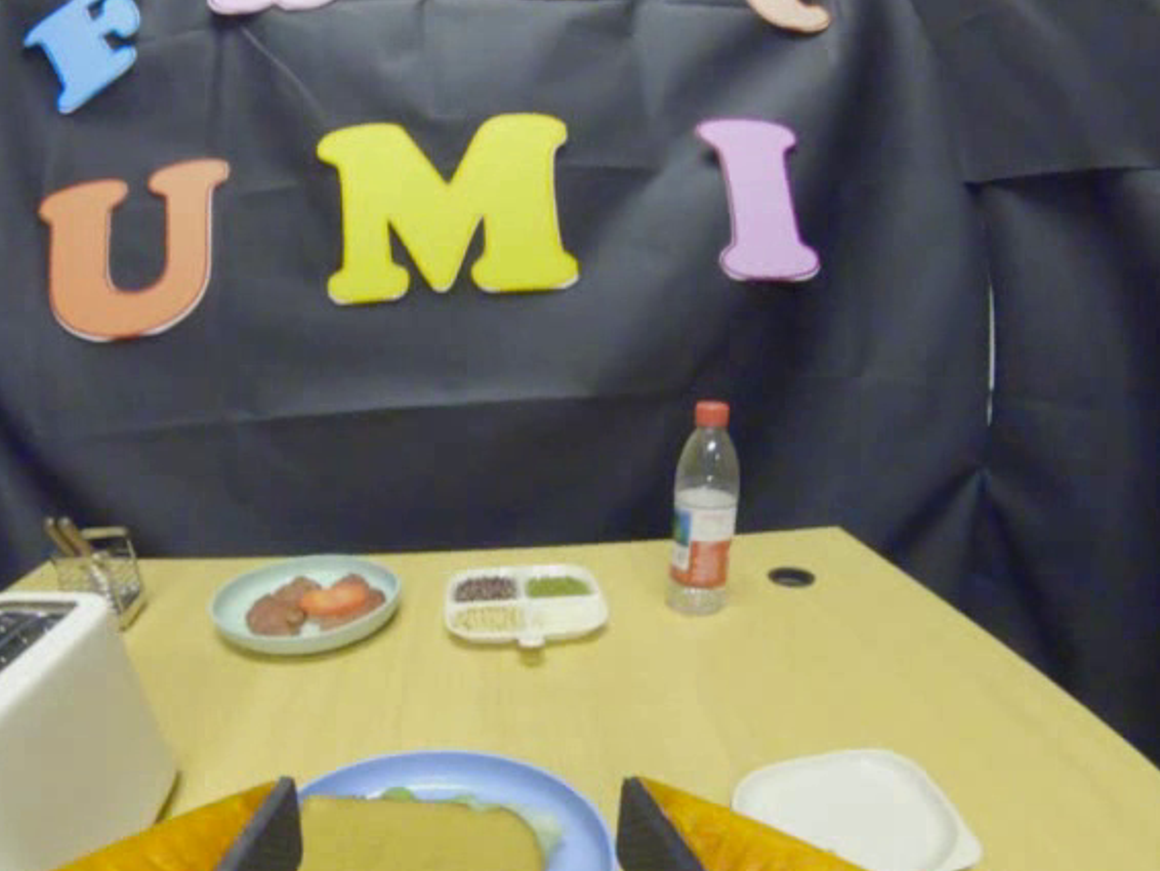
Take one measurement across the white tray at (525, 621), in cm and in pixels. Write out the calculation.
Physical span: about 16.4 cm
Edge pixels: (443, 606), (607, 606)
Span in pixels = 607 - 443 = 164 px
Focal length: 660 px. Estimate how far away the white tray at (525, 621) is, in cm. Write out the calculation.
Distance = focal length * physical span / span in pixels = 660 * 16.4 / 164 = 66.0 cm
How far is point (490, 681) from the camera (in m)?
0.544
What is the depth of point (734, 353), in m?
0.909
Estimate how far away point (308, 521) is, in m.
0.949
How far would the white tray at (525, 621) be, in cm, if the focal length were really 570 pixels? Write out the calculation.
Distance = focal length * physical span / span in pixels = 570 * 16.4 / 164 = 57.0 cm
